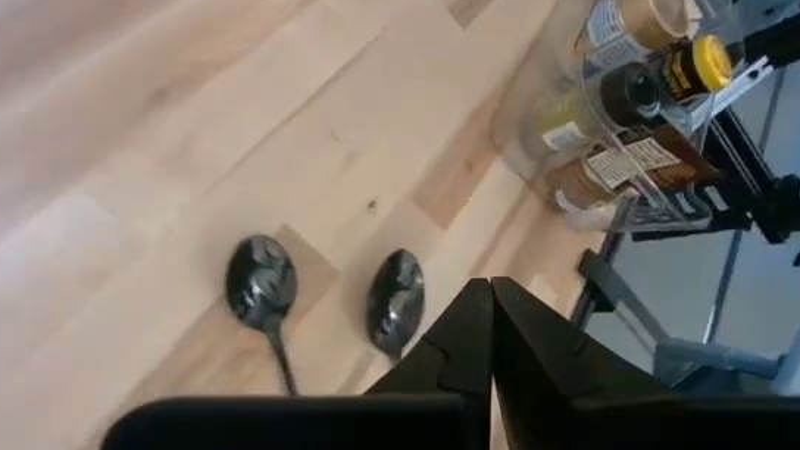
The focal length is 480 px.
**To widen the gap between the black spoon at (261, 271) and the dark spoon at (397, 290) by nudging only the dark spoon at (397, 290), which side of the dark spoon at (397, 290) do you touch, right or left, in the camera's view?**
left

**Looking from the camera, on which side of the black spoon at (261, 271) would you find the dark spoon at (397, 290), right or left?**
right

